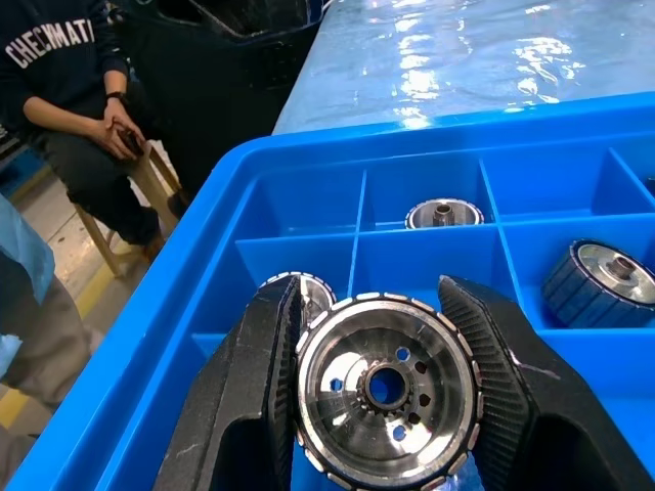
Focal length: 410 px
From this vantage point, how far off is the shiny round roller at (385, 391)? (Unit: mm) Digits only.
81

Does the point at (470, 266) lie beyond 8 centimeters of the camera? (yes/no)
yes

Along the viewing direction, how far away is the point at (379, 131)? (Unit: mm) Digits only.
185

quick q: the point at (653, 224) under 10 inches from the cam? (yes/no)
yes

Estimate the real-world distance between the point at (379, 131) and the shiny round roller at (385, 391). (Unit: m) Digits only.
0.133

